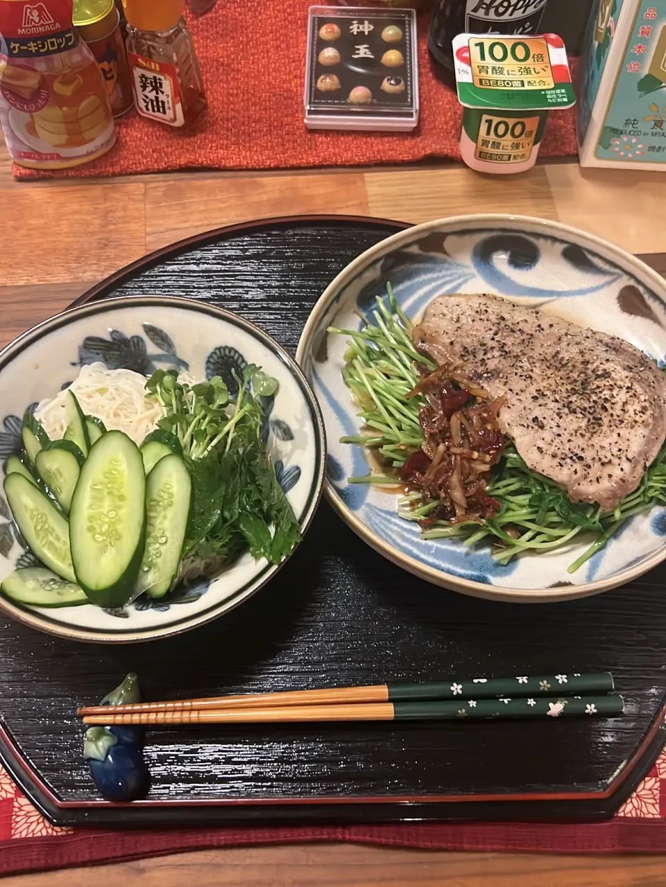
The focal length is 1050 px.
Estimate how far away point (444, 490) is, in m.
0.47
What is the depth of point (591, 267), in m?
0.53
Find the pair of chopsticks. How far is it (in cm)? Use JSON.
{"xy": [384, 703], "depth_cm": 42.3}
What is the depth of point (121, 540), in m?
0.40
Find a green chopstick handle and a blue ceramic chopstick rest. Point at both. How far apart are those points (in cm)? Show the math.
Green chopstick handle: pixel (510, 709), depth ≈ 42.2 cm
Blue ceramic chopstick rest: pixel (117, 750), depth ≈ 40.8 cm
Offset across the image ≈ 15.6 cm
Depth offset = 42.2 - 40.8 = 1.4 cm
Straight-line distance = √(offset across the image² + depth offset²) = √(15.6² + 1.4²) = 15.7 cm
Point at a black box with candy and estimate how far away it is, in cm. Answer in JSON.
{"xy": [361, 69], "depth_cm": 65.2}
